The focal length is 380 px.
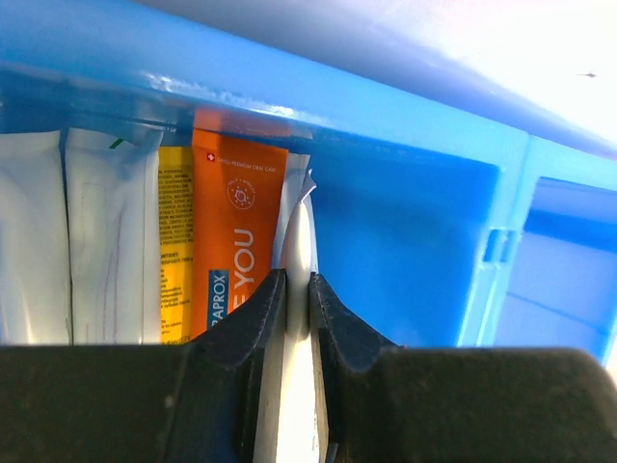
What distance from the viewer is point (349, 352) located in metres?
0.072

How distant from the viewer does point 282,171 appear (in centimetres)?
17.3

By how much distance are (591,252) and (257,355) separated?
22.9 centimetres

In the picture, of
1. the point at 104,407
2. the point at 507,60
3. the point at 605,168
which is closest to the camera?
the point at 104,407

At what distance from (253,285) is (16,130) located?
98 millimetres

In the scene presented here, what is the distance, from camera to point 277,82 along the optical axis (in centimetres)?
6.6

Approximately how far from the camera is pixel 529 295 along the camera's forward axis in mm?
242

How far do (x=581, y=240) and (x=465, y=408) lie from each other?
0.795 ft

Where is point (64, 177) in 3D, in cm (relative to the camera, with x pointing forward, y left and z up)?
(13.5, 8.5, 2.1)

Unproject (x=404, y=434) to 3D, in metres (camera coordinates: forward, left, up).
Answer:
(0.031, -0.009, -0.016)

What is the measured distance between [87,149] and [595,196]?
0.228m

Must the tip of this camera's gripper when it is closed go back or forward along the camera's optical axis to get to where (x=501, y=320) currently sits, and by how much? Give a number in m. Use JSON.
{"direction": "forward", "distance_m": 0.107}

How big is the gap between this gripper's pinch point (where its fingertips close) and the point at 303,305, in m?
0.013

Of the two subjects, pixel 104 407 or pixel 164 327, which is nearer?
pixel 104 407

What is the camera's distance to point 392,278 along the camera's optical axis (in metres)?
0.142

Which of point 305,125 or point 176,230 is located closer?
point 305,125

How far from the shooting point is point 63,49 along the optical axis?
50mm

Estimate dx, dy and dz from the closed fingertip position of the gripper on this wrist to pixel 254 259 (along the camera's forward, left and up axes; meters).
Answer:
(0.009, 0.018, 0.008)

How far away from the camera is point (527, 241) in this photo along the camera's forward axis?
243 millimetres

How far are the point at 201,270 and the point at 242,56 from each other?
0.104m

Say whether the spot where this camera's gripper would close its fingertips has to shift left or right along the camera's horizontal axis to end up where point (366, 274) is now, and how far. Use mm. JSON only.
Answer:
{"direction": "right", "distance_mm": 28}

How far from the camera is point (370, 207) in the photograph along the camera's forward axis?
5.97 inches

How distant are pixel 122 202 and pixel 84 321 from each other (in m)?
0.043

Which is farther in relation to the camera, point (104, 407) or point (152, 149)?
point (152, 149)

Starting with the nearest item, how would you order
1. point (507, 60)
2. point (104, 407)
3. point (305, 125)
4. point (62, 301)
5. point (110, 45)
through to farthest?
point (104, 407)
point (110, 45)
point (305, 125)
point (507, 60)
point (62, 301)

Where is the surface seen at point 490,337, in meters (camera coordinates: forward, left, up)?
(0.130, -0.066, -0.035)

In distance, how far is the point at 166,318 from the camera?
6.13 inches
